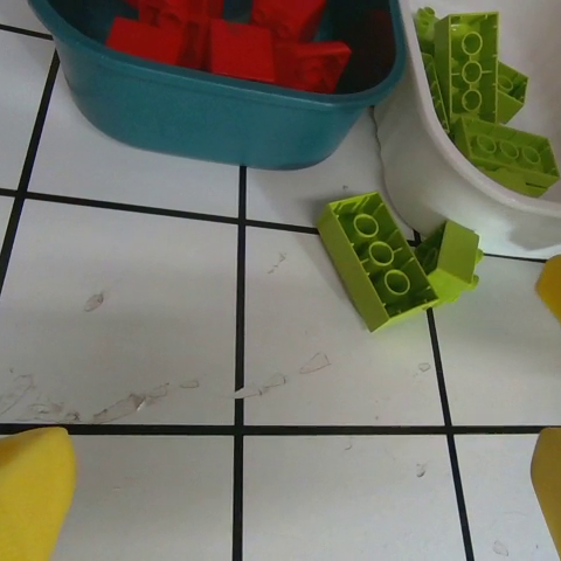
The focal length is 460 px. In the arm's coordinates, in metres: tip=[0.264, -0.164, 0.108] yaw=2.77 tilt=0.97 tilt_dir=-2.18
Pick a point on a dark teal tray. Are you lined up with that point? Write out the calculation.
Dark teal tray: pixel (193, 113)
Going straight down, the gripper lands at: (218, 481)
Offset right in the image ≈ -0.029 m
Offset up in the image ≈ 0.140 m
Image right, in the arm's axes = (cos(yaw), sin(yaw)) = (cos(2.77), sin(2.77)) = (-0.932, 0.363)
Image up, in the arm's axes = (-sin(yaw), cos(yaw)) = (-0.363, -0.932)
Move = offset right * image right + offset up * image up = -0.029 * (-0.932, 0.363) + 0.140 * (-0.363, -0.932) = (-0.024, -0.141) m
Target = tip + move = (0.264, -0.164) + (-0.024, -0.141) = (0.240, -0.305) m
Length of the move = sqrt((-0.024)^2 + (-0.141)^2) = 0.143 m
Lined up (within 0.02 m)? 0.143 >= 0.02, so no
